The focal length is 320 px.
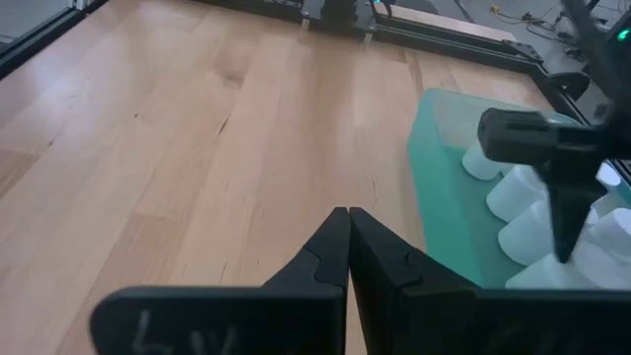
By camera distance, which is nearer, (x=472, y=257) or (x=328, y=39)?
(x=472, y=257)

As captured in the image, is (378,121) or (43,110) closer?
(43,110)

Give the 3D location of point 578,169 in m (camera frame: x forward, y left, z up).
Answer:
(0.193, -0.161, 0.005)

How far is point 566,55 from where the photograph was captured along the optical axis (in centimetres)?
296.2

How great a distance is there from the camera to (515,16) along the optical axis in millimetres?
3373

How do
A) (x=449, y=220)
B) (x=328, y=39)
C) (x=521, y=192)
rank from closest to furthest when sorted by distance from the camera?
(x=449, y=220)
(x=521, y=192)
(x=328, y=39)

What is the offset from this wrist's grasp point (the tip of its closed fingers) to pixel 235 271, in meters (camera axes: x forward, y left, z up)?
(0.124, 0.068, -0.051)

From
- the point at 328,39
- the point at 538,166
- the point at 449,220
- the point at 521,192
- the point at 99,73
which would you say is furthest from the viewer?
the point at 328,39

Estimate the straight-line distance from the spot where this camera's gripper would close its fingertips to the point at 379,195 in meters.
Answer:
0.21

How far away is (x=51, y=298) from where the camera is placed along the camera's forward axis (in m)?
0.20

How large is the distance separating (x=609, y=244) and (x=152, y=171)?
1.230ft

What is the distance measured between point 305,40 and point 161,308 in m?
0.51

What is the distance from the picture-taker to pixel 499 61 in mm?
553

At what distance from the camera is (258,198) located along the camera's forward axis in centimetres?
28.1

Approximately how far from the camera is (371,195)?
12.20 inches

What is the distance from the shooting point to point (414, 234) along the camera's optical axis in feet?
0.95

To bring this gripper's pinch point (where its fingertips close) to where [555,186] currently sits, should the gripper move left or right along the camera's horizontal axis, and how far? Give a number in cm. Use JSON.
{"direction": "right", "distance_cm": 14.7}

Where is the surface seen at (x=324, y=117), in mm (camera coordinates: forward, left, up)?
(375, -13, 69)

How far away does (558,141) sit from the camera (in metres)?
0.19

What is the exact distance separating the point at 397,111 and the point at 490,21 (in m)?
3.55

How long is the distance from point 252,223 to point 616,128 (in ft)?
0.82

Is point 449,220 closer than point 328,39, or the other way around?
point 449,220

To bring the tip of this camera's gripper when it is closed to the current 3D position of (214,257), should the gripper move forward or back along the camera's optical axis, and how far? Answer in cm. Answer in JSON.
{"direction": "forward", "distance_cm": 12.8}

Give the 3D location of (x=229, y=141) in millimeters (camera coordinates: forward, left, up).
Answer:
(320, 84, 35)

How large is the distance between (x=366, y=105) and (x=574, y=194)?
9.82 inches

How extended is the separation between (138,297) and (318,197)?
0.26 metres

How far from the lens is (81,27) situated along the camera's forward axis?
0.40m
